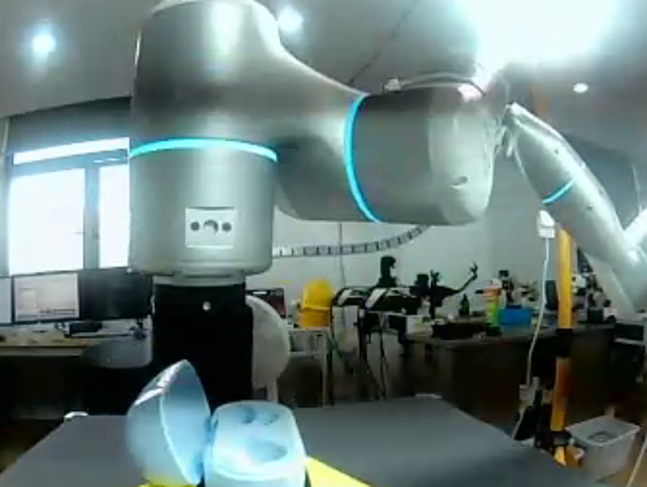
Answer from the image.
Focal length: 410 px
[INFO] the surface at <420, 269> → the surface at <367, 478> length: 2.70 m
[INFO] lens-to-surface at <420, 269> distance: 3.01 m
[INFO] the surface at <365, 57> camera range: 2.72 m
[INFO] lens-to-surface at <66, 366> distance: 2.30 m
[INFO] range to the surface at <429, 294>: 1.88 m
